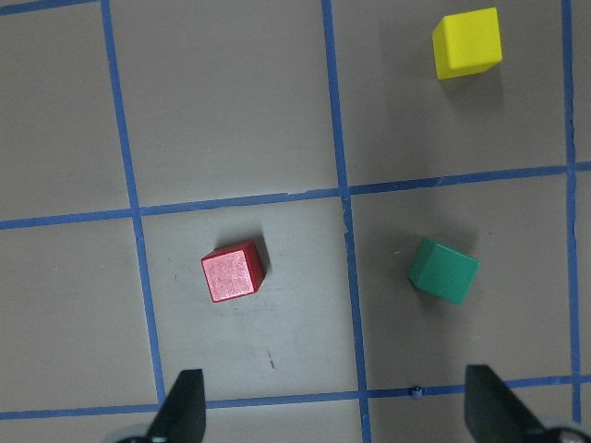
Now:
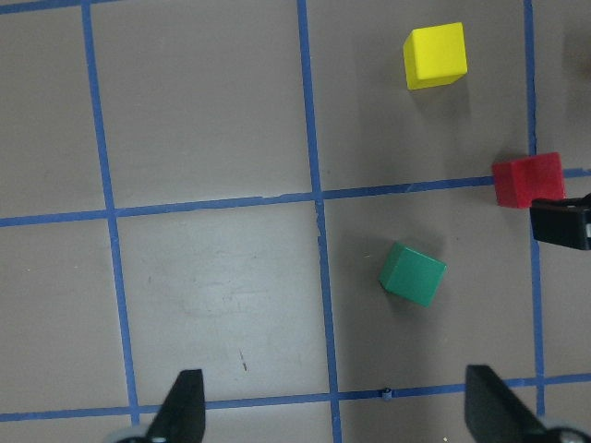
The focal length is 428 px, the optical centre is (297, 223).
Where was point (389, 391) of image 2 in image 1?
[419, 389]
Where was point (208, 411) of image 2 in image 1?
[234, 409]
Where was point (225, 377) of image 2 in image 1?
[253, 375]
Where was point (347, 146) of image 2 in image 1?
[375, 139]
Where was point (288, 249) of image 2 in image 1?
[315, 246]
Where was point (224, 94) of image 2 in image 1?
[248, 89]
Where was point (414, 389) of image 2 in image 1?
[444, 388]
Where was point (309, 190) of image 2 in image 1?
[336, 186]
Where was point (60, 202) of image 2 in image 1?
[85, 201]
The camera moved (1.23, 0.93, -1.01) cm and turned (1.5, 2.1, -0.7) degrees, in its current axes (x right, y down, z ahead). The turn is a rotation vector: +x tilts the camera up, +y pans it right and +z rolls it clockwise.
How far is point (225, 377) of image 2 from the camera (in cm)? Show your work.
In image 1: (253, 375)
Lens distortion: small
Without the rotation = (253, 375) rotated by (-1.5, -2.1, 0.7) degrees = (235, 388)
Shift in y = 388 - 377 = 11 px
Pixels from centre = 388 - 223 = 165 px
Depth = (focal length * move down - pixels from centre * move ahead) / shift = (428 * 0.93 - 165 * (-1.01)) / 11 = (398.04 - (-166.65)) / 11 = 564.69 / 11 = 51.3 cm
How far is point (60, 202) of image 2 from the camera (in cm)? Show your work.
In image 1: (85, 201)
Lens distortion: small
Without the rotation = (85, 201) rotated by (-1.5, -2.1, 0.7) degrees = (66, 209)
Shift in y = 209 - 202 = 7 px, too small to triangulate
Estimated depth ≈ 49.6 cm
